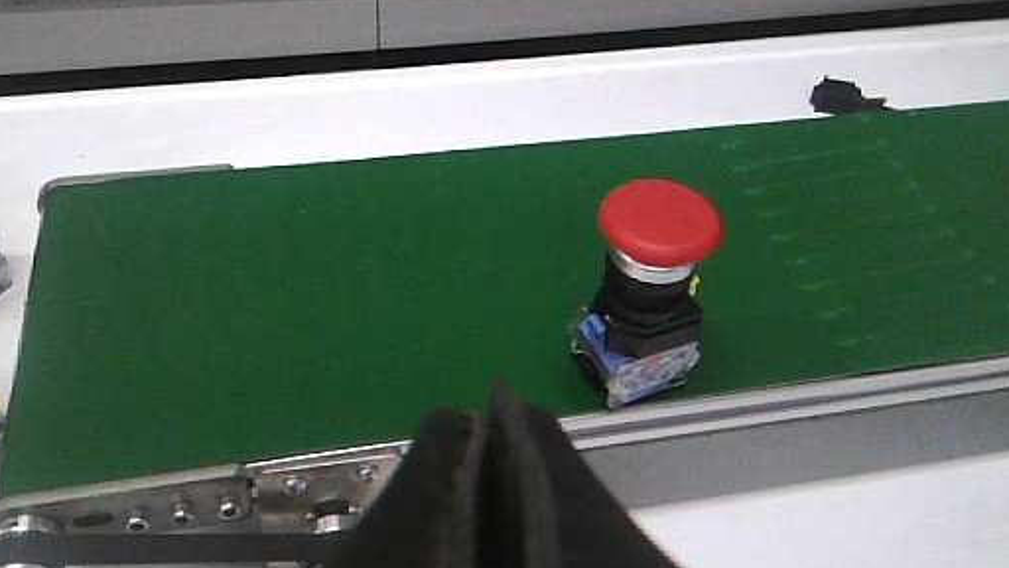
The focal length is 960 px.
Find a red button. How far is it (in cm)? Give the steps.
Location: (655, 221)
Endpoints: (600, 221), (720, 221)
Apparent size = 720 − 600 = 120 px
Physical size ≈ 3.8 cm
Distance = focal length × physical size ÷ apparent size = 960 × 3.8 ÷ 120 = 30.4 cm
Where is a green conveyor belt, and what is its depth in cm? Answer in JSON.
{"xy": [227, 316], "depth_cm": 36.3}
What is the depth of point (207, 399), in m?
0.336
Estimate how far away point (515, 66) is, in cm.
60.9
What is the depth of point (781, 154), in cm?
44.4
